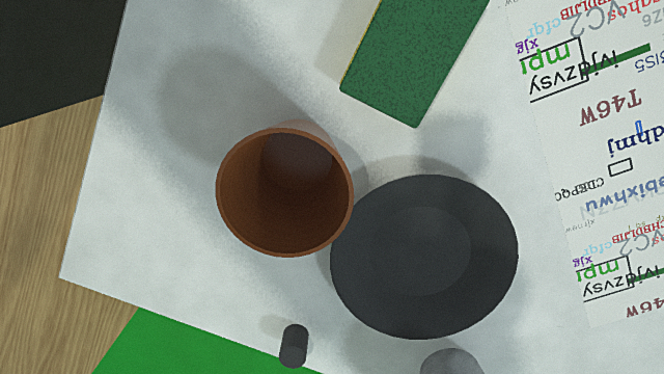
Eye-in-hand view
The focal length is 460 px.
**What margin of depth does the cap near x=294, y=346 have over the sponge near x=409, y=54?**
Roughly 0.085 meters farther from the camera.

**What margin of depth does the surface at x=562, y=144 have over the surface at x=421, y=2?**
Roughly 0.060 meters farther from the camera.

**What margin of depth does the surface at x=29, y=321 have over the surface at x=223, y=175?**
Roughly 1.018 meters farther from the camera.

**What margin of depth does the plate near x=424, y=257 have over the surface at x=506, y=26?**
Roughly 0.062 meters farther from the camera.

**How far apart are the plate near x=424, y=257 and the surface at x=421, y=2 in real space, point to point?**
They're about 0.203 meters apart.

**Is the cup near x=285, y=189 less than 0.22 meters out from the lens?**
No

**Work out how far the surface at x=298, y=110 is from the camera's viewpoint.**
Approximately 0.352 meters.

